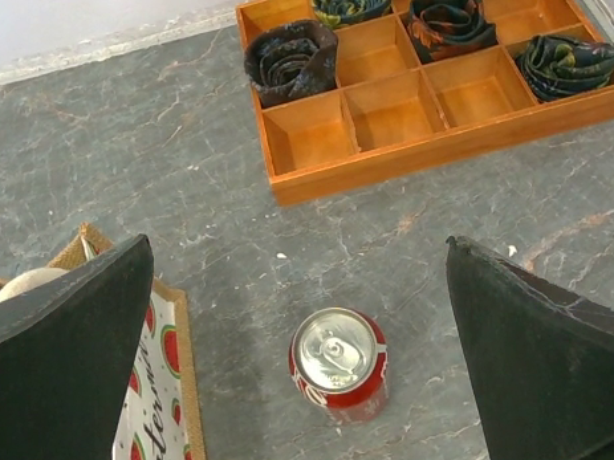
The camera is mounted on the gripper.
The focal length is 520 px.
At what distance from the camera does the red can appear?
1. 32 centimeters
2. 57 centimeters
1
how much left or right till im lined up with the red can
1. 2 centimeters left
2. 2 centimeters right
2
